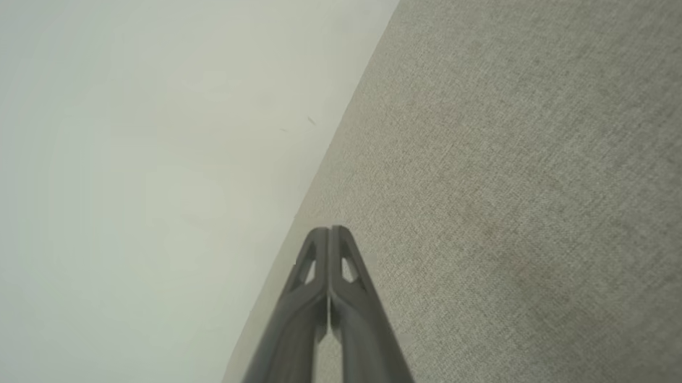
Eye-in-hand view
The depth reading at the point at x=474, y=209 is 0.188m.
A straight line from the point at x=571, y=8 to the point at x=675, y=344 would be 0.158m long.
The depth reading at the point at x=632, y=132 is 0.130m.
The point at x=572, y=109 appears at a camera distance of 0.157m.
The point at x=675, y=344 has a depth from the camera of 0.095m.
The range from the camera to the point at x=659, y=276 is 0.105m.
